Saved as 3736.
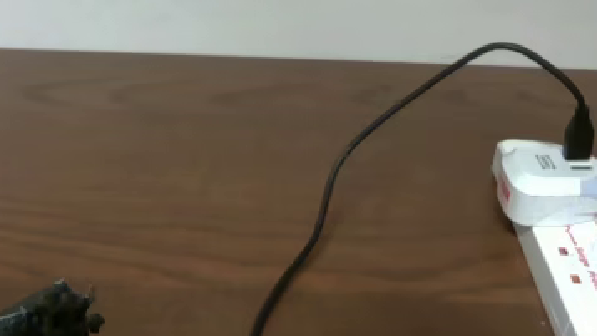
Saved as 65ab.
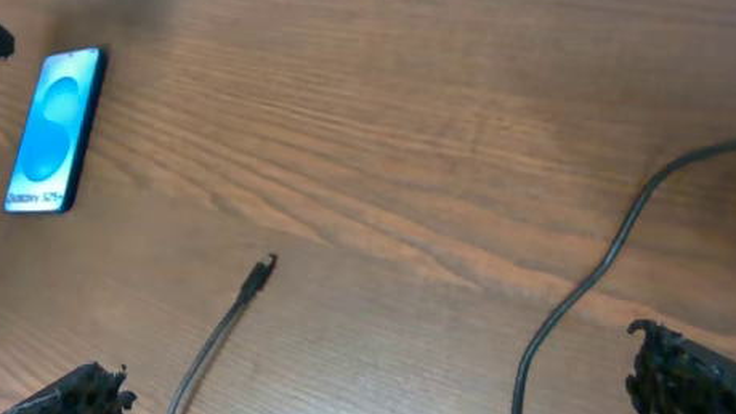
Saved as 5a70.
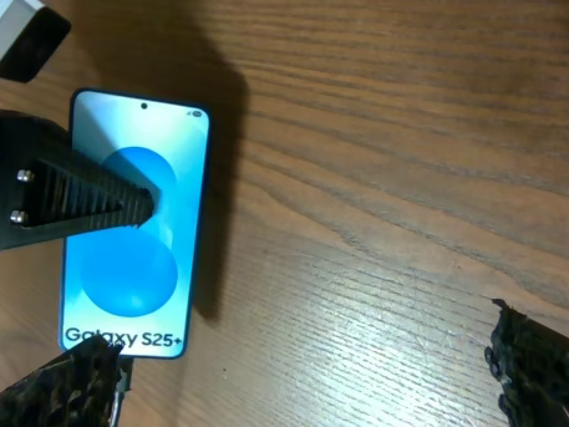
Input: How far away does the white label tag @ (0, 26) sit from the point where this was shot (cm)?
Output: 17.9 cm
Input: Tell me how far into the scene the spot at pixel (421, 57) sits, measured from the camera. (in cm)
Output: 19.2 cm
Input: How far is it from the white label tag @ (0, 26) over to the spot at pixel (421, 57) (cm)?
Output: 19.3 cm
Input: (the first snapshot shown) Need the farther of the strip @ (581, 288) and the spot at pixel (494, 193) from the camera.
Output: the spot at pixel (494, 193)
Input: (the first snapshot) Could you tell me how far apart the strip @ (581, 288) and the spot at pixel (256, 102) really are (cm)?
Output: 33.8 cm
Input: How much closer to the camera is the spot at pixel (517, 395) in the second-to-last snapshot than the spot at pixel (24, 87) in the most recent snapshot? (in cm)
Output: 7.5 cm
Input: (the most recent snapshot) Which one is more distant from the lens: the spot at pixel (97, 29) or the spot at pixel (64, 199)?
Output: the spot at pixel (97, 29)
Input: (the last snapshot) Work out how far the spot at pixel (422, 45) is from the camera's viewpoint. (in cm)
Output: 19.2 cm
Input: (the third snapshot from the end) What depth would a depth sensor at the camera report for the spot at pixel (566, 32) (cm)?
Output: 57.2 cm
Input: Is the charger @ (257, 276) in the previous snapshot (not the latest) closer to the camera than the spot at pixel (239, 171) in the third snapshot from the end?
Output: yes
